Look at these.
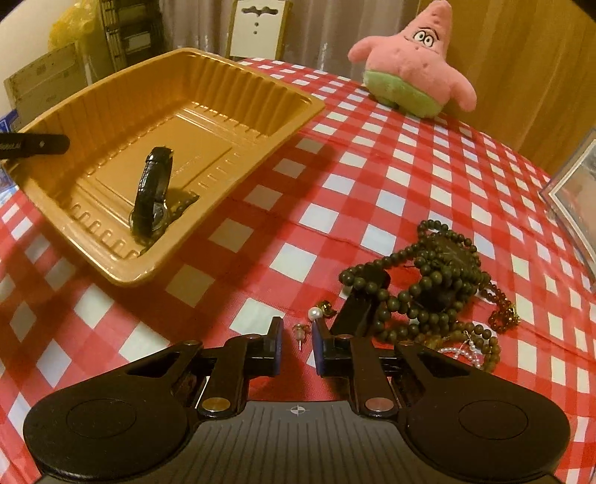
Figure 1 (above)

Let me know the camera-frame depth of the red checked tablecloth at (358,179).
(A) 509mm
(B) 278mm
B

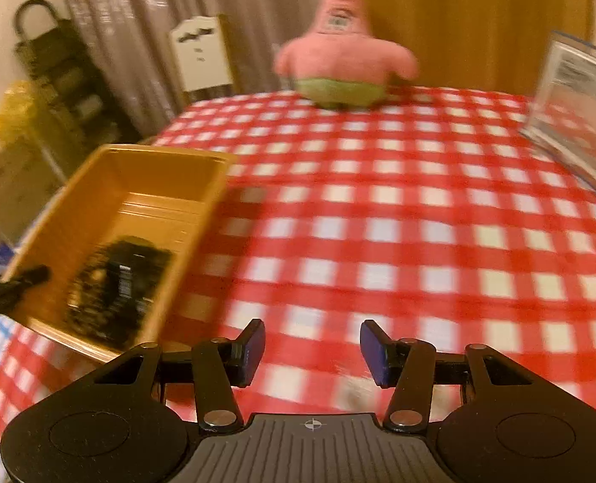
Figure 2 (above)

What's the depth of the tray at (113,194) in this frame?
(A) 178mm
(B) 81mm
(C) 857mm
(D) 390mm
D

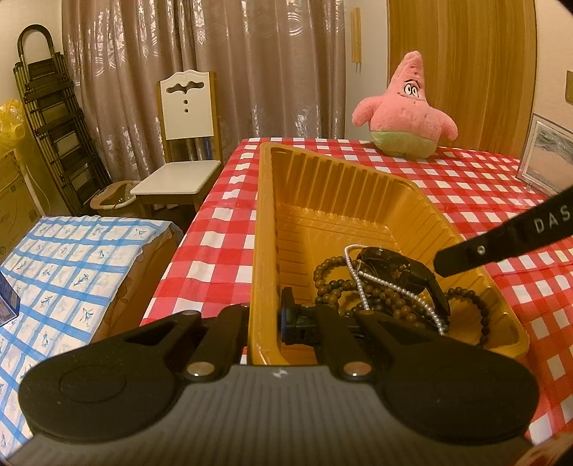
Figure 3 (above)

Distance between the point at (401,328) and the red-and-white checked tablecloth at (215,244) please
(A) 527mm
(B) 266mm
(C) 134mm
B

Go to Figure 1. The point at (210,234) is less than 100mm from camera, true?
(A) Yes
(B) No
B

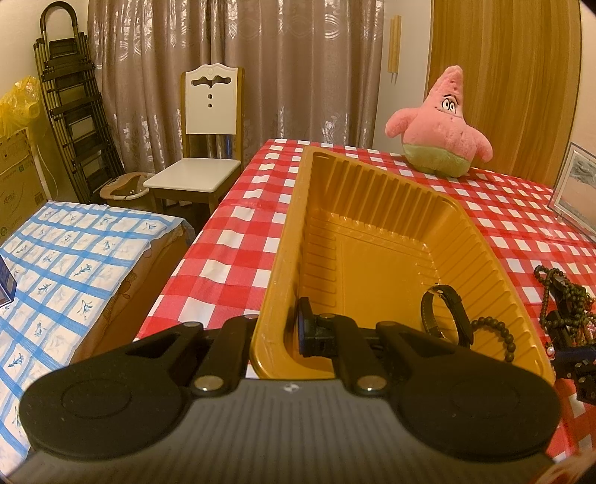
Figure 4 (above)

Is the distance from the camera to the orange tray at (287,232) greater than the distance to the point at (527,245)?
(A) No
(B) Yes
A

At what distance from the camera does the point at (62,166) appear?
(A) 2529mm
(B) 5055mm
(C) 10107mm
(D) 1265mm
D

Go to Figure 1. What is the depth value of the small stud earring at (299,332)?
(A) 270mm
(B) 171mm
B

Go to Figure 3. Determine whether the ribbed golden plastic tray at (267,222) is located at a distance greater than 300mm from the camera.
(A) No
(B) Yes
A

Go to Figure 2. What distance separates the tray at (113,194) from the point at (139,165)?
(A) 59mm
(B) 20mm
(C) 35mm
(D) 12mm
A

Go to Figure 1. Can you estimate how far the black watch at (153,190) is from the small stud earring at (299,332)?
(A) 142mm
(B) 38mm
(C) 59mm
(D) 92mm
A

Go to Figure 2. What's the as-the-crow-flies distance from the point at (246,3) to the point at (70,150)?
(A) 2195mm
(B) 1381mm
B

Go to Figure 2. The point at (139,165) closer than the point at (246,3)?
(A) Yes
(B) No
A

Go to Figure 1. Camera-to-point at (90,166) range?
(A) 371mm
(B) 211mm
B

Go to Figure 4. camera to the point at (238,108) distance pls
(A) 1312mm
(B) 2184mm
A

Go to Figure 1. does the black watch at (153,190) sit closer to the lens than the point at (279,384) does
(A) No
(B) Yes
A

